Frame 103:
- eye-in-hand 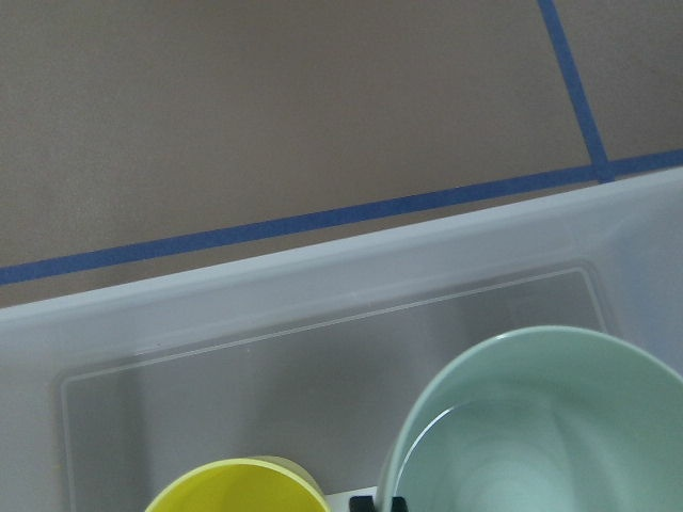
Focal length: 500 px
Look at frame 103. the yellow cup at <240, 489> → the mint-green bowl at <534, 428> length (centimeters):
13.9
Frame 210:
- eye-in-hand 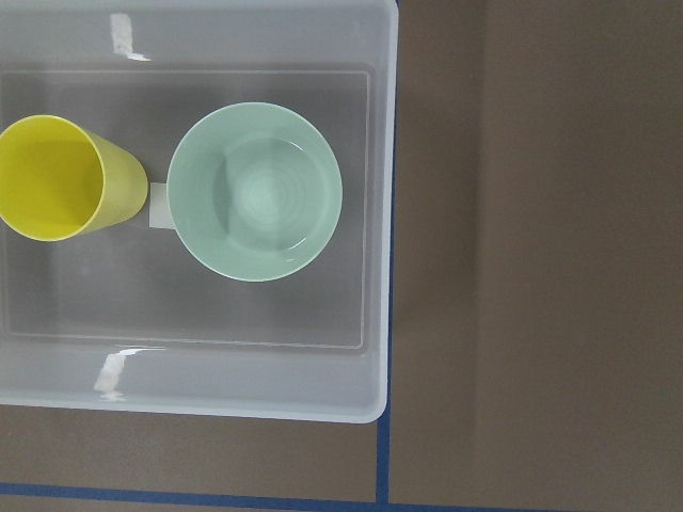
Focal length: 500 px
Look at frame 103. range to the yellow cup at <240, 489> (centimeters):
23.7
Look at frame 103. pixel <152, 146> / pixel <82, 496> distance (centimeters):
19.3
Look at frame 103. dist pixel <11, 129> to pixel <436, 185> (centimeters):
25.7
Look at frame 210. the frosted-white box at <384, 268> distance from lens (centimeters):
28.3
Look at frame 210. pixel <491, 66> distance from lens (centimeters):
36.3
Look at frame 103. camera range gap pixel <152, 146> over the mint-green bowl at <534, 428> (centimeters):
8.0
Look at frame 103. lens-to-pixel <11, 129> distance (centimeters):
29.7
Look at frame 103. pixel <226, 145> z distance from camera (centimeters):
29.6
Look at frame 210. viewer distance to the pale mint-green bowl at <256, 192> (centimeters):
38.2
